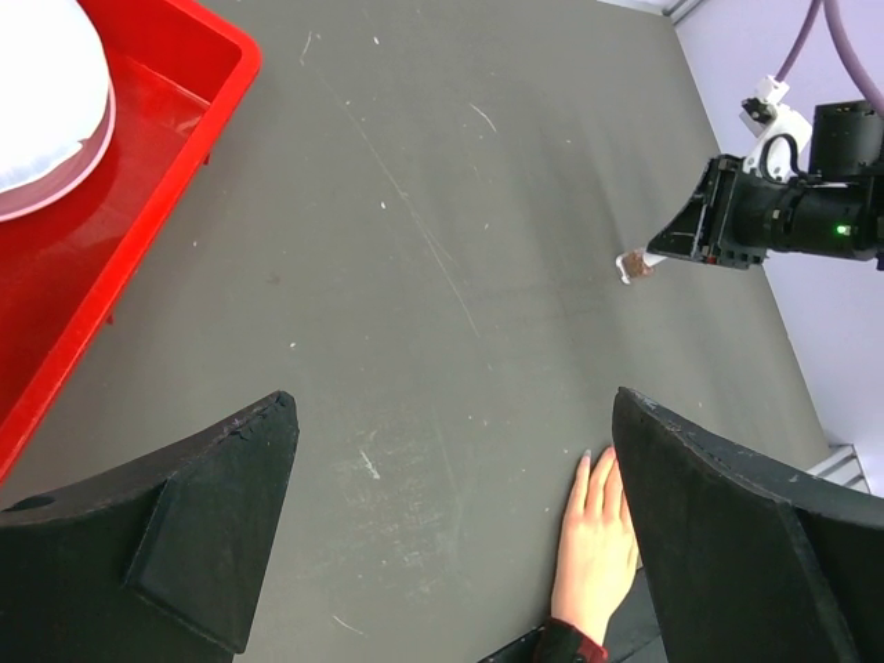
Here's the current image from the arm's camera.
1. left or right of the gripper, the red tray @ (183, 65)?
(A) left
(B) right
(A) left
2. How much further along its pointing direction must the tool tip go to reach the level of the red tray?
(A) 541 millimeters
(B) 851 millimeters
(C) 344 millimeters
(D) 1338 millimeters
(C) 344 millimeters
